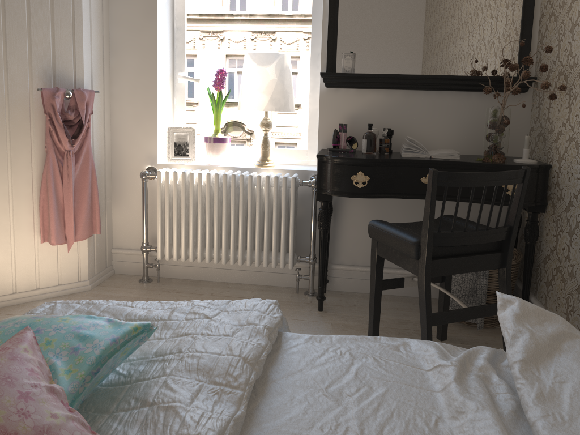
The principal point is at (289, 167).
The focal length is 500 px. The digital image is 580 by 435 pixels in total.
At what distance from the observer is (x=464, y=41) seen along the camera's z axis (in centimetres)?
265

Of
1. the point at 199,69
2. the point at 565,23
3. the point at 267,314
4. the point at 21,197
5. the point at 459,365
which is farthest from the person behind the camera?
the point at 199,69

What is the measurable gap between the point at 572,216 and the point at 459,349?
1.17 m

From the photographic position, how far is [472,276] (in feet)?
7.90

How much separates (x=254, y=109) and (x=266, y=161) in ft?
1.09

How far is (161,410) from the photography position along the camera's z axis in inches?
34.1

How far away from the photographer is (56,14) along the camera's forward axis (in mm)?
2550

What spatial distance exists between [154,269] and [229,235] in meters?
0.55

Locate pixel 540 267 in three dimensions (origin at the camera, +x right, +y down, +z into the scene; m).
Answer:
(1.21, 0.48, 2.42)

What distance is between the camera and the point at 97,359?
892 millimetres

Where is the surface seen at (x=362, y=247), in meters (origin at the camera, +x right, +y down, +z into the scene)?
(0.42, 0.46, 2.86)

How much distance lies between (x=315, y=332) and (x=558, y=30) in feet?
5.95

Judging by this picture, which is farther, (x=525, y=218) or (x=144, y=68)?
(x=144, y=68)

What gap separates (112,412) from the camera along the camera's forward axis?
0.91m

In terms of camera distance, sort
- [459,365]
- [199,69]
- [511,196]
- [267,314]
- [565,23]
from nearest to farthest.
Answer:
[459,365], [267,314], [511,196], [565,23], [199,69]

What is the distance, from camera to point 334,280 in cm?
289

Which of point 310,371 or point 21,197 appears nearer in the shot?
point 310,371

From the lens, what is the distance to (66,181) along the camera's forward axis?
2.61m

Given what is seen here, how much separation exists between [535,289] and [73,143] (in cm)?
247

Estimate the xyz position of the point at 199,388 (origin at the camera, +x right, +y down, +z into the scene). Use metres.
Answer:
(-0.17, 0.41, 0.93)

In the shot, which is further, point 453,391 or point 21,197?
point 21,197

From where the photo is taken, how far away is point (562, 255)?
2.18 meters

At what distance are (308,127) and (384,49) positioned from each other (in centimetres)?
66
